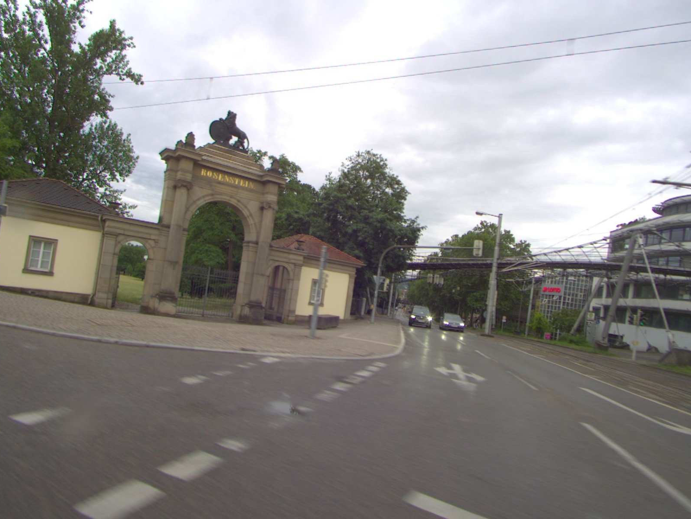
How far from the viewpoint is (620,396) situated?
9446mm

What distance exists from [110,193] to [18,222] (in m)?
18.2

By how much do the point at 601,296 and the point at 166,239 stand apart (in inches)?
2330

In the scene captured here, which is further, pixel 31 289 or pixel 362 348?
pixel 31 289

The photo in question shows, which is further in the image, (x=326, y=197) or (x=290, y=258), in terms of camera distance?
(x=326, y=197)

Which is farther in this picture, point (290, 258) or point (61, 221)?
point (290, 258)

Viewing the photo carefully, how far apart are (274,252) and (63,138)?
24654mm

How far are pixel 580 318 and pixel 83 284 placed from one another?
50630mm

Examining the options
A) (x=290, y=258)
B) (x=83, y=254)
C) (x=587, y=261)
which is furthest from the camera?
(x=587, y=261)

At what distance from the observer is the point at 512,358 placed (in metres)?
15.1

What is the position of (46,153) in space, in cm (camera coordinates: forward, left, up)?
(3192, 2294, 783)

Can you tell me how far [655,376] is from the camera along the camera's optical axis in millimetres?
15723

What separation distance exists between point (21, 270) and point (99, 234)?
3788 millimetres

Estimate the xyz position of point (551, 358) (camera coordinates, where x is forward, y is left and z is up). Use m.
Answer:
(17.55, -8.33, -3.86)

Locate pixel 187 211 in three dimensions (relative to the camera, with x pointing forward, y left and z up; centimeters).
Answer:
(2269, 855, 248)

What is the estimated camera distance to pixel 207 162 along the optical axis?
23.0m

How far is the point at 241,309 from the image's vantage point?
80.8 feet

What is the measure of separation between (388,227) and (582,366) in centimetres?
1904

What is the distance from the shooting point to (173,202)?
22.3 m

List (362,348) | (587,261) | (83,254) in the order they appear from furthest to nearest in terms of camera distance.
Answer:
1. (587,261)
2. (83,254)
3. (362,348)

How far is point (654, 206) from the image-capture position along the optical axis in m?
53.2

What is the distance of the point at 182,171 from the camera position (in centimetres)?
2188

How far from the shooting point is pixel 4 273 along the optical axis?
64.4 feet
